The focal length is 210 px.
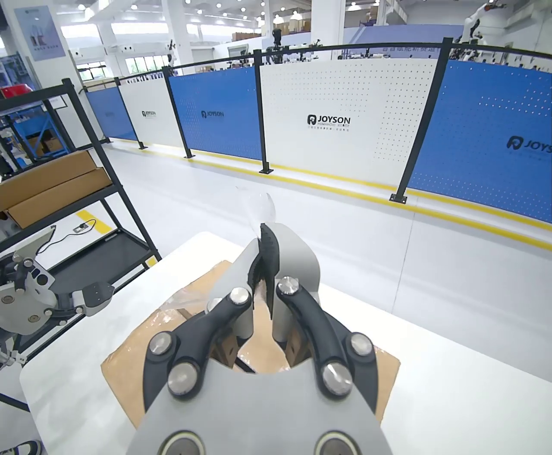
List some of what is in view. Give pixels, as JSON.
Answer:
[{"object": "box", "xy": [142, 344]}, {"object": "black metal rack", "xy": [107, 201]}, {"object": "tape", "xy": [259, 207]}]

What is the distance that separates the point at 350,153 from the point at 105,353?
211.3 cm

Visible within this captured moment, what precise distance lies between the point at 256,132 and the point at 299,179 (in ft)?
2.275

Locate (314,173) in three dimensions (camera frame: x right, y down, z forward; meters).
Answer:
(0.476, -0.587, 2.233)

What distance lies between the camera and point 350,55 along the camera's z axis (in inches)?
62.09

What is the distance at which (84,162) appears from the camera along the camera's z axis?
2.160 feet

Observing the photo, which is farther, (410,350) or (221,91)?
(221,91)

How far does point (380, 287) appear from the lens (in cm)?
120.8

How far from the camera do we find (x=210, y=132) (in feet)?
8.140

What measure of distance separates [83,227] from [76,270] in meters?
1.224

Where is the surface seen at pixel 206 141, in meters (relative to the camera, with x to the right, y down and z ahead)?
(-0.789, -1.090, 2.582)

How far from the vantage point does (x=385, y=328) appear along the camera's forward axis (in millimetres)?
439

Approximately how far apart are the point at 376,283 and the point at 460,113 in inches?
54.23

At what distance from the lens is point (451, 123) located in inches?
56.40

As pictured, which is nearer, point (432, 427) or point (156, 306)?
point (432, 427)

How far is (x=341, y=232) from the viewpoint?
159.5 cm

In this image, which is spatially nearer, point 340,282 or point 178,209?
point 340,282

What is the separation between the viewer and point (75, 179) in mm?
635
